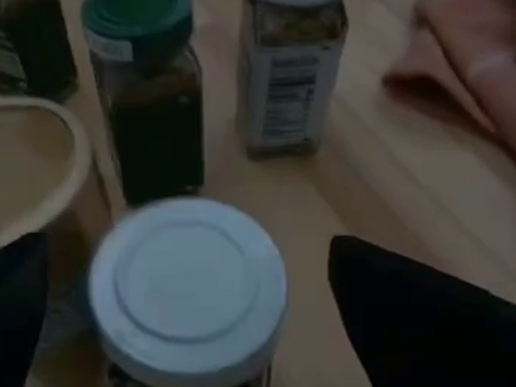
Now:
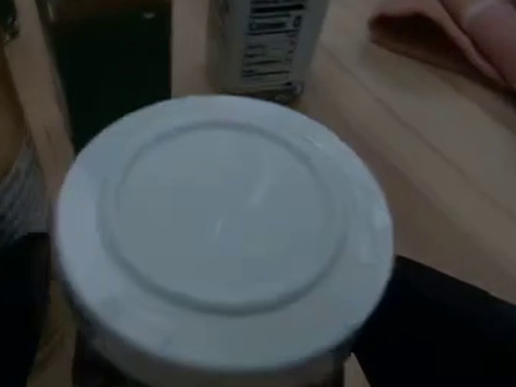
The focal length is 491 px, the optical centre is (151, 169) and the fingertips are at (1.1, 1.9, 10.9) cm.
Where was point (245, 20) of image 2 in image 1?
[265, 92]
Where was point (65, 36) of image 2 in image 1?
[119, 119]
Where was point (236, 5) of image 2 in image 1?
[257, 81]
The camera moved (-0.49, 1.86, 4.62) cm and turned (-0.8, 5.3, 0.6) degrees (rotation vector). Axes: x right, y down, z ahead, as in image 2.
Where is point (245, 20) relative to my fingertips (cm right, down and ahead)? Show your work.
Same point in image 1: (265, 92)
Lens distortion: small
Corrected for the turn = (265, 92) rotated by (0.8, -5.3, -0.6) degrees = (217, 85)
Disparity in y = 85 - 20 = 65 px
Pixels from centre = 85 - 169 = -84 px
Depth = (focal length * move down - pixels from centre * move ahead) / disparity = (491 * 1.86 - (-84) * 4.62) / 65 = (913.26 - (-388.08)) / 65 = 1301.34 / 65 = 20.0 cm
Right of the camera = (x - centre x) * depth / focal length = (245 - 151) * 20.0 / 491 = 3.8 cm
Down from the camera = (y - centre y) * depth / focal length = (20 - 169) * 20.0 / 491 = -6.1 cm
From the fingertips = (right, down, depth) - fingertips = (3.8, -6.1, 20.0) - (1.1, 1.9, 10.9) = (2.7, -8.0, 9.1) cm
If I closed now, would that point be between the fingertips? no
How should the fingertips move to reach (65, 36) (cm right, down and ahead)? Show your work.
Same point in image 1: (119, 119)
Lens distortion: small
Corrected for the turn = (119, 119) rotated by (0.8, -5.3, -0.6) degrees = (72, 112)
Disparity in y = 112 - 36 = 76 px
Pixels from centre = 112 - 169 = -57 px
Depth = (focal length * move down - pixels from centre * move ahead) / disparity = (491 * 1.86 - (-57) * 4.62) / 76 = (913.26 - (-263.34)) / 76 = 1176.6 / 76 = 15.5 cm
Right of the camera = (x - centre x) * depth / focal length = (65 - 151) * 15.5 / 491 = -2.7 cm
Down from the camera = (y - centre y) * depth / focal length = (36 - 169) * 15.5 / 491 = -4.2 cm
From the fingertips = (right, down, depth) - fingertips = (-2.7, -4.2, 15.5) - (1.1, 1.9, 10.9) = (-3.8, -6.1, 4.6) cm
If I closed now, would that point be between the fingertips? no
